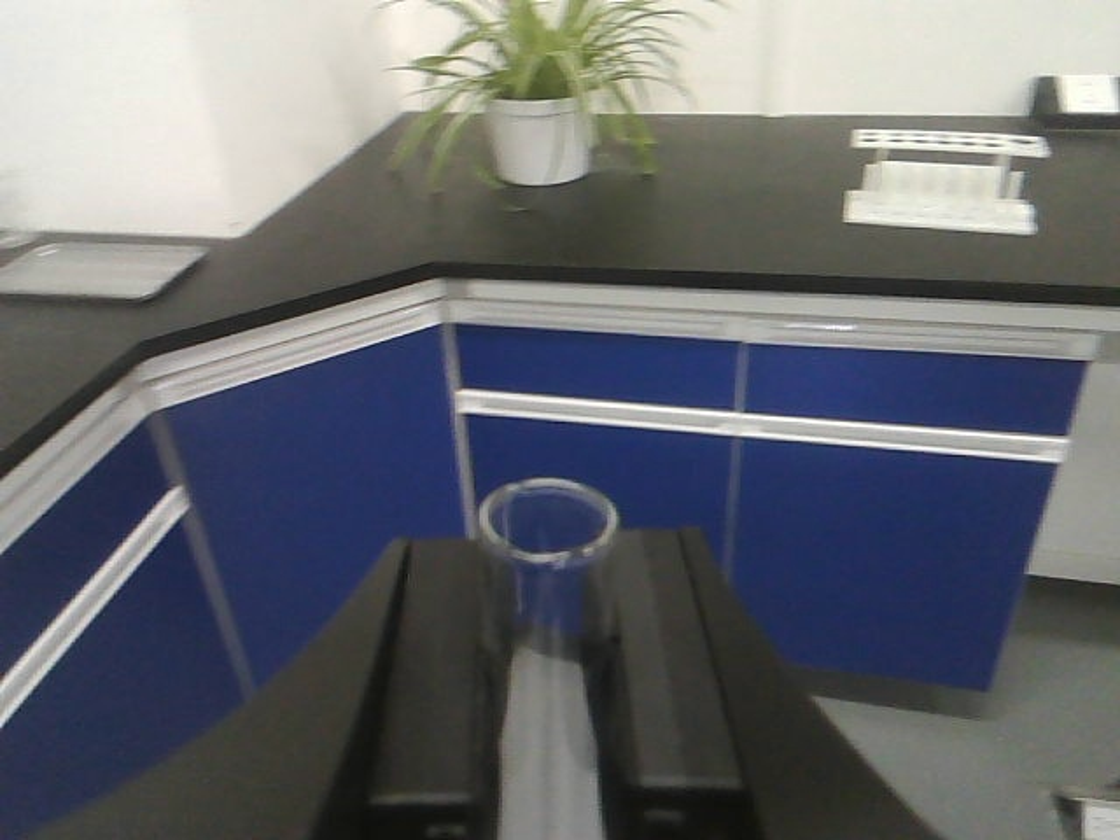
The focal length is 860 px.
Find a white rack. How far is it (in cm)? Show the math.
Position in the image: (903, 193)
Edges: (943, 227), (950, 131)
Size in pixels = √((950 - 943)² + (227 - 131)²) = 96 px
Real size ≈ 12.1 cm
Depth = focal length × real size / size in pixels = 860 × 12.1 / 96 = 108.4 cm
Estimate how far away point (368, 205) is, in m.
1.247
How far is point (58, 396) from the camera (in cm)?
82.5
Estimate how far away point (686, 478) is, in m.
1.198
